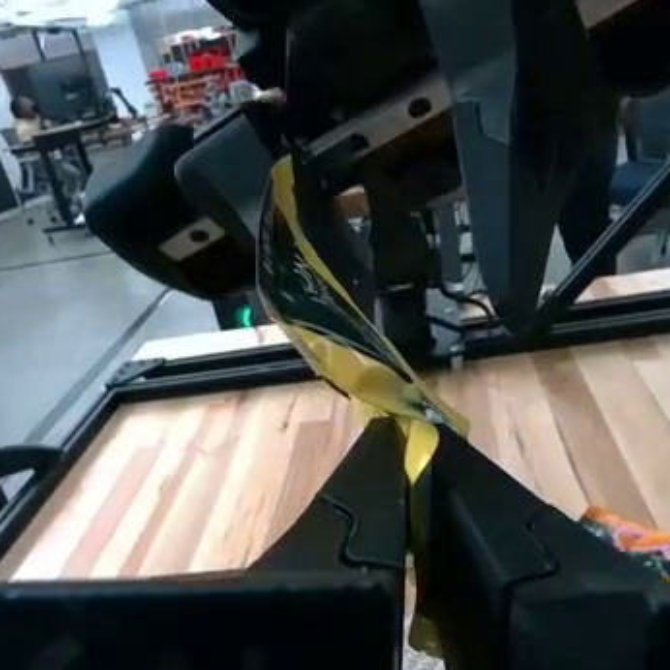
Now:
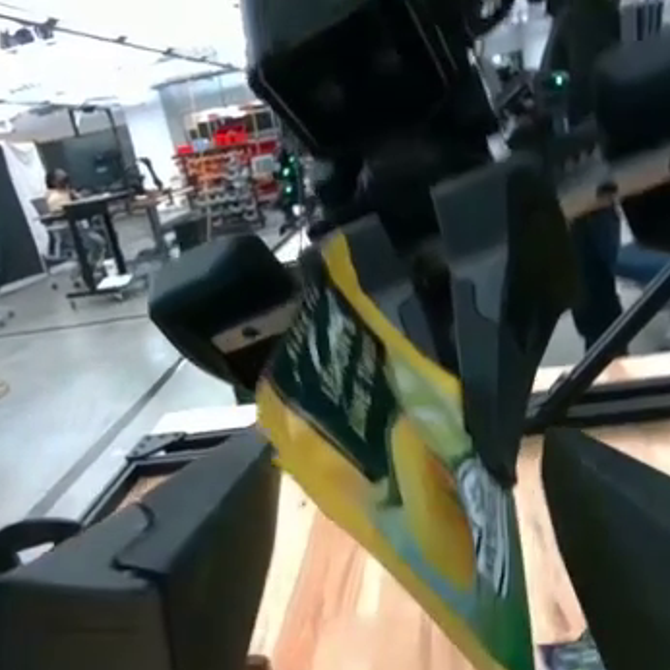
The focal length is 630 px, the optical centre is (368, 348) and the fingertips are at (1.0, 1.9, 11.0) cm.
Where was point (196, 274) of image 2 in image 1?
[126, 174]
